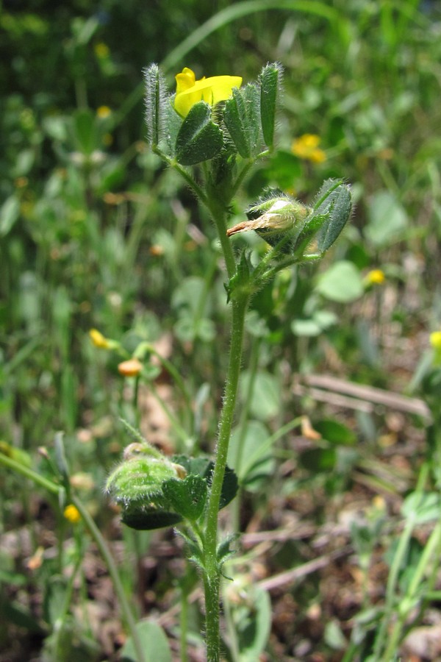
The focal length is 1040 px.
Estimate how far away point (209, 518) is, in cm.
17.6
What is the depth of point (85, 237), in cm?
34.1
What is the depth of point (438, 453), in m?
0.244
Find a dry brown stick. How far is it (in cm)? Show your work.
Position in the image: (368, 393)
Endpoints: (303, 376), (428, 410)
Size in the image = sqrt((428 - 303)**2 + (410 - 376)**2) = 130 px
True size ~ 3.8 cm
Distance = focal length * true size / size in the image = 1040 * 3.8 / 130 = 30.4 cm
